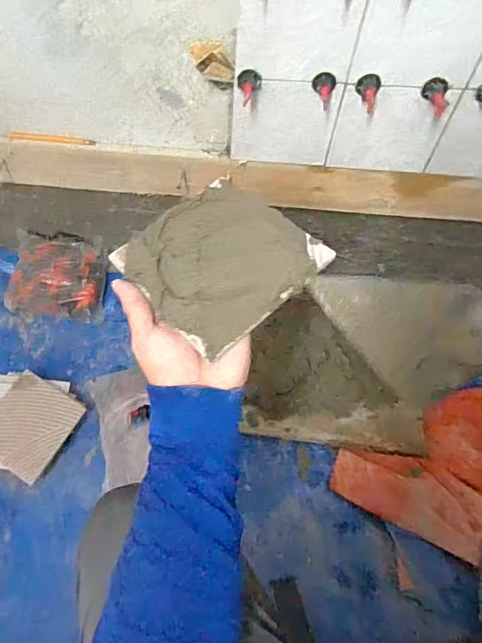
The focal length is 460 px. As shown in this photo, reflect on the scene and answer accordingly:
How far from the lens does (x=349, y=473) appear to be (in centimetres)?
91.4

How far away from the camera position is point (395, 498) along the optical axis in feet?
2.953

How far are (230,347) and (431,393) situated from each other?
16.4 cm

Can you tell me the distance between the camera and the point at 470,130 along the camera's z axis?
2.165ft

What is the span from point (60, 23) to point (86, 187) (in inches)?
11.84

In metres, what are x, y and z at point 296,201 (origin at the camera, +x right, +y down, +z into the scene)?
(0.094, -0.217, 0.807)

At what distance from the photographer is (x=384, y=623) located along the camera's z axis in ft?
2.680

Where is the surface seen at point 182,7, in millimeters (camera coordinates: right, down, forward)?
(-75, -404, 532)

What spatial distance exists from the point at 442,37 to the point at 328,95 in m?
0.145

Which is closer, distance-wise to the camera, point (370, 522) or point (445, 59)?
point (445, 59)

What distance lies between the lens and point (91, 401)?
3.072 ft

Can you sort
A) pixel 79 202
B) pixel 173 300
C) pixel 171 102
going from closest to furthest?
pixel 173 300 < pixel 171 102 < pixel 79 202

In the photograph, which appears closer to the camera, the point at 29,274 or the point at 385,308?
the point at 385,308

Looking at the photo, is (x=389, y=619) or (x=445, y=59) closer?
(x=445, y=59)

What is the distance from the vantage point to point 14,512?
834mm

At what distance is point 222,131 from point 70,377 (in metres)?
0.592

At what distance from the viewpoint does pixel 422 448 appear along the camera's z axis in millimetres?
936

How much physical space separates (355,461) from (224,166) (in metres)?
0.579

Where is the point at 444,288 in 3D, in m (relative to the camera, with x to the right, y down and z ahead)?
(0.158, -0.030, 0.389)

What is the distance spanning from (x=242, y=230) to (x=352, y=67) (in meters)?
0.342

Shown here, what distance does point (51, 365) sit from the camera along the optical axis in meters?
0.972

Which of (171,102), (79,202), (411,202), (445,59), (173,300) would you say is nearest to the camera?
(173,300)

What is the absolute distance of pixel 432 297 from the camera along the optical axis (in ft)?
1.287
